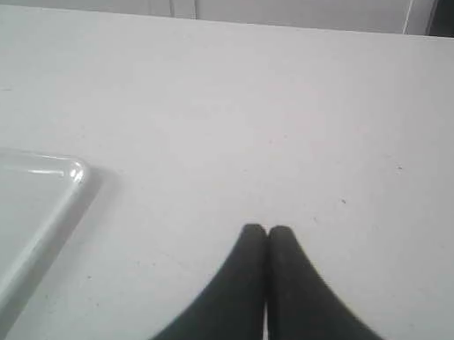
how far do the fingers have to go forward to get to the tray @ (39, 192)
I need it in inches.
I'd say 9.0 inches.
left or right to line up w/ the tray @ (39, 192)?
Left, that's it.
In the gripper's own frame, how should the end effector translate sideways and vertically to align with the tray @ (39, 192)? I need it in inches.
Go 7.3 inches to the left and 3.7 inches down.
